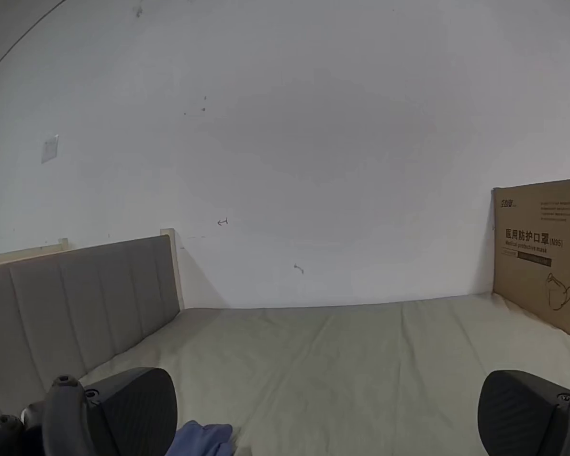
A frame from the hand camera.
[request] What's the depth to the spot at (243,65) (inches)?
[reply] 45.9 inches
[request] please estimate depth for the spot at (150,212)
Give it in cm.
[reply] 128.5 centimeters
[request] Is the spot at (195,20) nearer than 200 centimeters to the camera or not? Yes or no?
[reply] Yes
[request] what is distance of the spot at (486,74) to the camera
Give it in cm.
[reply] 94.0 centimeters
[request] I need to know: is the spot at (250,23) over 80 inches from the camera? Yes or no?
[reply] No
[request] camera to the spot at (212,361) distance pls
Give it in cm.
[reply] 70.9 centimeters
